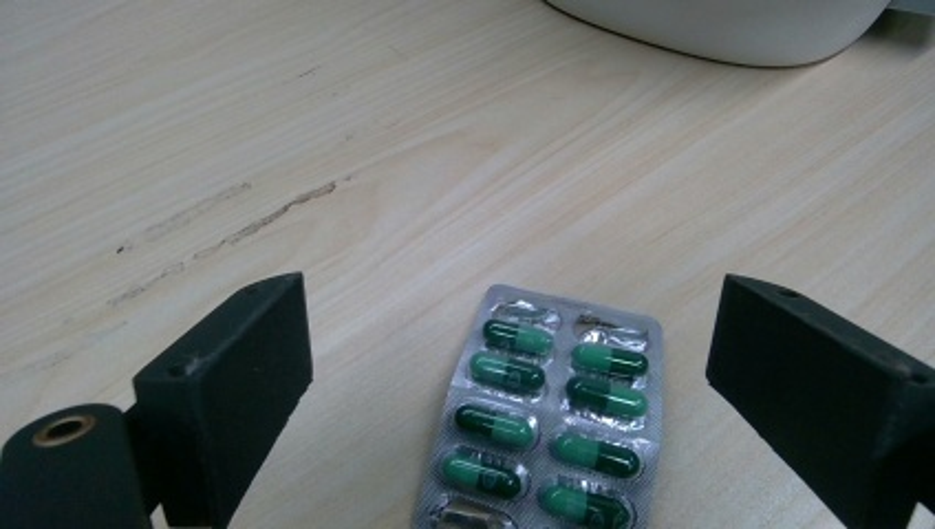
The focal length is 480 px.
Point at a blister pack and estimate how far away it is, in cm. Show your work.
Pixel: (545, 411)
Opposite edges: (446, 404), (658, 449)
Size in pixels = √((658 − 446)² + (449 − 404)²) = 217 px
Actual size ≈ 5.9 cm
Distance = focal length × actual size ÷ size in pixels = 480 × 5.9 ÷ 217 = 13.1 cm
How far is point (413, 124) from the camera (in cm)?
21.6
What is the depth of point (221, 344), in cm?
6.9
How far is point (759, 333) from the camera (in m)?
0.084
